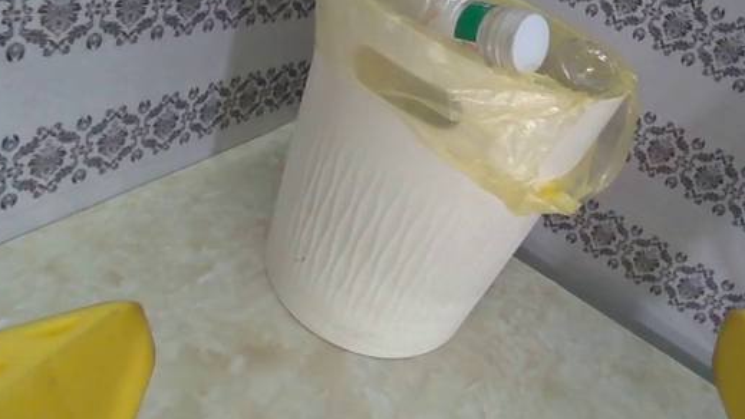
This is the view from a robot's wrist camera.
Which direction in the camera image, left or right, would you advise sending the gripper so it ends up farther from the bottle at pixel x=510, y=38?

left

To protect a centred gripper from the bottle at pixel x=510, y=38, on which side should a bumper pad go, left or right?

right

